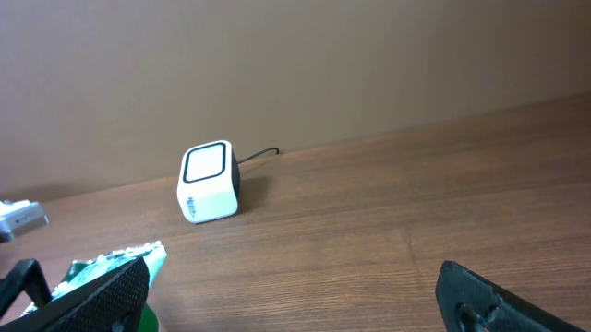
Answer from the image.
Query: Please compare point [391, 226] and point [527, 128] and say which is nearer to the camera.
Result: point [391, 226]
